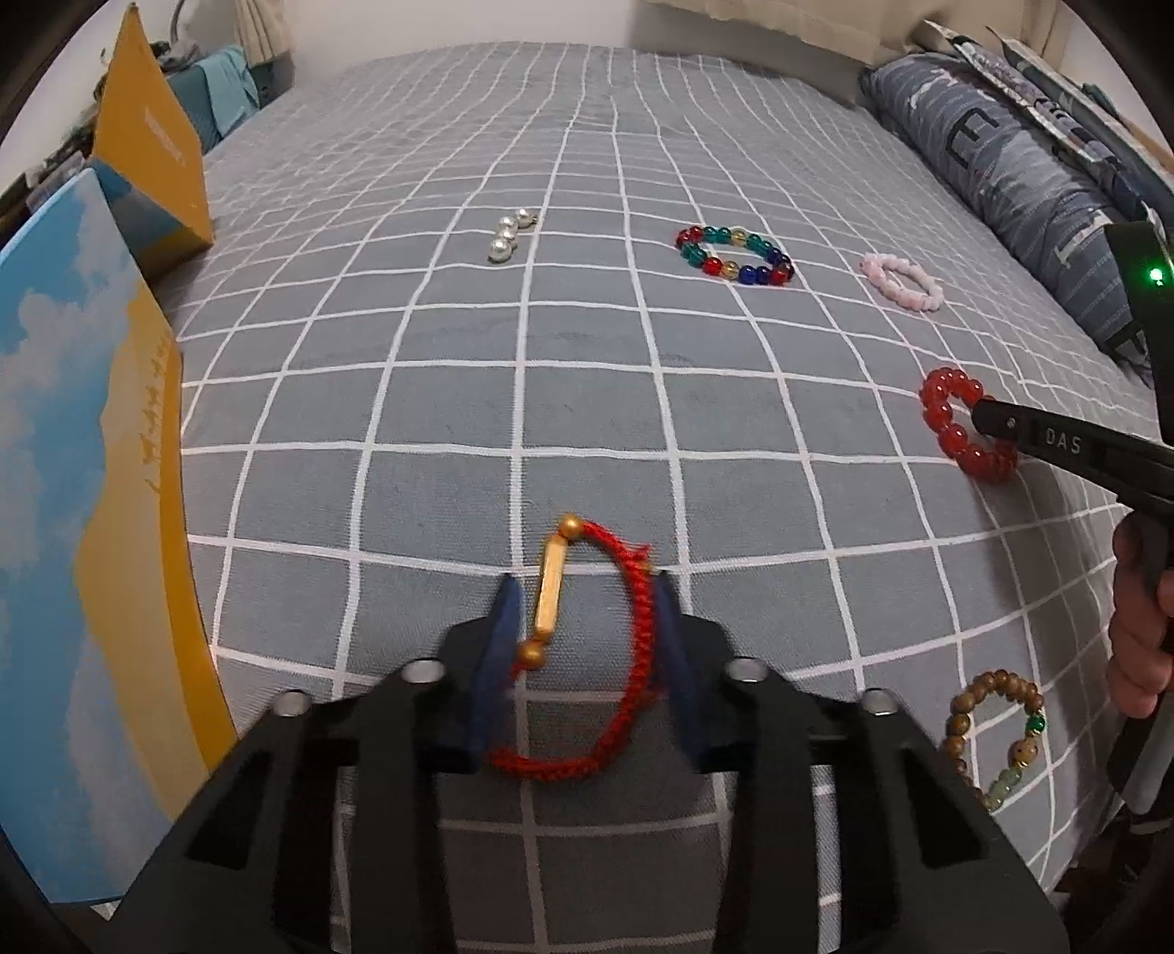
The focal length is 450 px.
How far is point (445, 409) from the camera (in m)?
0.147
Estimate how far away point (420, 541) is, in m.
0.122
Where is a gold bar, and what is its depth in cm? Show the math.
Location: (556, 544)
Opposite edges: (541, 642), (558, 534)
Size in the image = √((558 - 541)² + (642 - 534)²) = 109 px
True size ≈ 3.0 cm
Depth = focal length × true size / size in the image = 450 × 3.0 / 109 = 12.4 cm
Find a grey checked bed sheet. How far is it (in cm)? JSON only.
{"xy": [397, 409], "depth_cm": 14.5}
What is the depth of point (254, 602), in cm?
10.6
